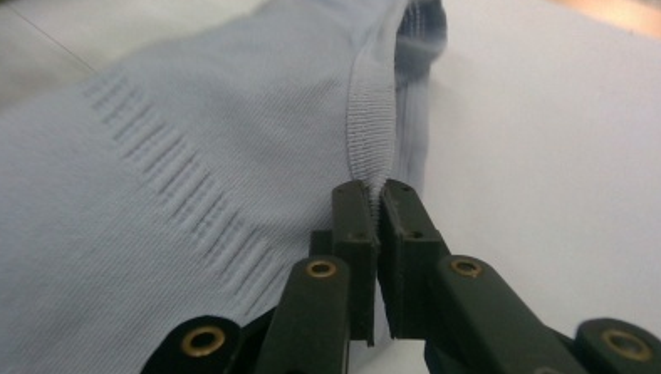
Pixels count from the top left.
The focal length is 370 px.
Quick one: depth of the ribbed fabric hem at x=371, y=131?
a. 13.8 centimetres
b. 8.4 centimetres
a
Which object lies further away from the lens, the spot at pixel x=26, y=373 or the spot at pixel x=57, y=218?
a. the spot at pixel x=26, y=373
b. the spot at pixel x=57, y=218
b
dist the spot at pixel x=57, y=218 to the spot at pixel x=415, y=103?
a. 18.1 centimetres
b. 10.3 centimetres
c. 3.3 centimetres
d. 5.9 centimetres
a
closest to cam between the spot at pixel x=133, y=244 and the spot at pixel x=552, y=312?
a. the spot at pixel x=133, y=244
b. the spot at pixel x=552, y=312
a
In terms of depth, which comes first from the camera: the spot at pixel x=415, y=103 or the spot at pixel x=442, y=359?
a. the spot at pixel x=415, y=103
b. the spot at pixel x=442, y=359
b
